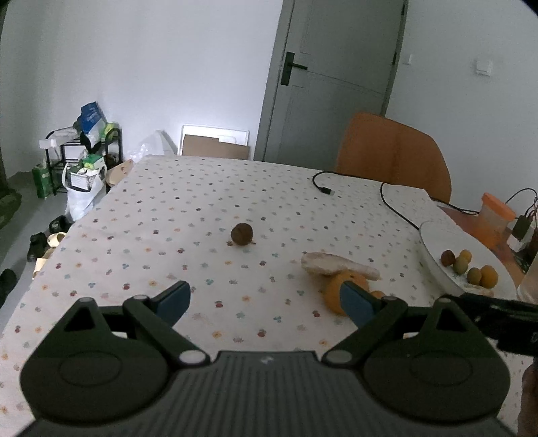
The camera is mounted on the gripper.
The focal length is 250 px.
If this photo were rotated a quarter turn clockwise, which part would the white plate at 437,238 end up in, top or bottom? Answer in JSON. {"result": "bottom"}
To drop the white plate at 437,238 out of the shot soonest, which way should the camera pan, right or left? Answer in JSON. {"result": "left"}
